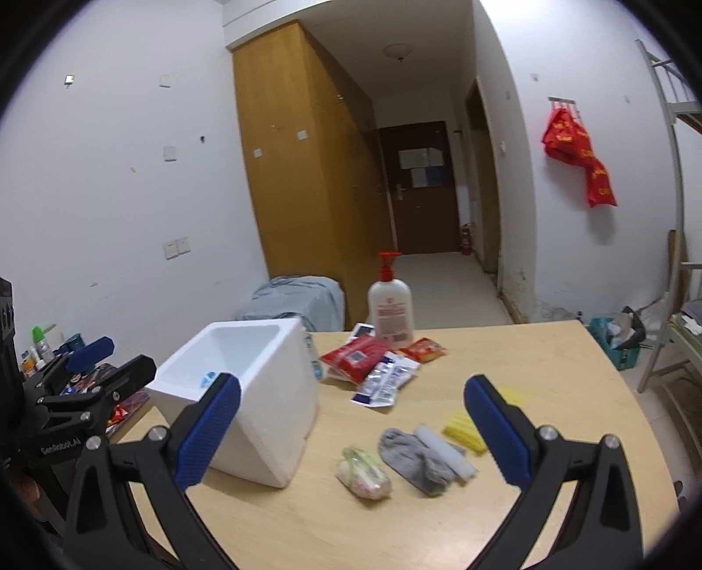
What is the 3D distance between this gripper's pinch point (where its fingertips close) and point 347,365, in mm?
327

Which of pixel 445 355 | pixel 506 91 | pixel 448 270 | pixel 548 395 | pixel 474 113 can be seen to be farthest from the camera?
pixel 448 270

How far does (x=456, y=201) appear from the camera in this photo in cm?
363.5

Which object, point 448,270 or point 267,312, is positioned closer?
point 267,312

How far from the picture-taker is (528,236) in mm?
1410

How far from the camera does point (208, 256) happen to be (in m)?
1.398

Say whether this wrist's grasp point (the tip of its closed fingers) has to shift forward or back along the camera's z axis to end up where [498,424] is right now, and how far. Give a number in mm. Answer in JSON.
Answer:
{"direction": "back", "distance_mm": 54}

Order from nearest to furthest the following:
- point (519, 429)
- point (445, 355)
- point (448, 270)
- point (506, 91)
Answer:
1. point (519, 429)
2. point (445, 355)
3. point (506, 91)
4. point (448, 270)

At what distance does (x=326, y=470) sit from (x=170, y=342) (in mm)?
1197

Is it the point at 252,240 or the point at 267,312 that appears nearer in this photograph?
the point at 267,312

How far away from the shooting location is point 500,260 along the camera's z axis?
7.065 ft

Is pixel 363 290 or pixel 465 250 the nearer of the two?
pixel 363 290

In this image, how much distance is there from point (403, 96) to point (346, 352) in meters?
4.228

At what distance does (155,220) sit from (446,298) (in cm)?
239.6

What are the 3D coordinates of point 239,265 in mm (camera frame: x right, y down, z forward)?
(-744, -220, 1661)

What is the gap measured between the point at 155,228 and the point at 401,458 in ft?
4.531

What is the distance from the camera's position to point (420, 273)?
10.745ft

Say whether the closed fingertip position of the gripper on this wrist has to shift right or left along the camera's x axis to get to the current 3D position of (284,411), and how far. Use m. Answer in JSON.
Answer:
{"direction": "left", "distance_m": 0.084}

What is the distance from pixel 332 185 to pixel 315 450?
1698mm

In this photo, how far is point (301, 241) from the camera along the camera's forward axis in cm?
180.8

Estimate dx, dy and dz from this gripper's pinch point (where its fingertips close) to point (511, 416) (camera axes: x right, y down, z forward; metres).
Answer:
(0.053, 0.003, -0.057)

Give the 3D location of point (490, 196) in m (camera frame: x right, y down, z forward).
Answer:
(1.487, -1.091, 2.460)

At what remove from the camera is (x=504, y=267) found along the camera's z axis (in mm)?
2084

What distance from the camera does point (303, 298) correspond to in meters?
1.601

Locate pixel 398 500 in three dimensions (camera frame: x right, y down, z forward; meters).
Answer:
(0.053, 0.233, 0.241)

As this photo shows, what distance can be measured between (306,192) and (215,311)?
95.0cm

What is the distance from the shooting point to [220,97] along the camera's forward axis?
1.317 metres
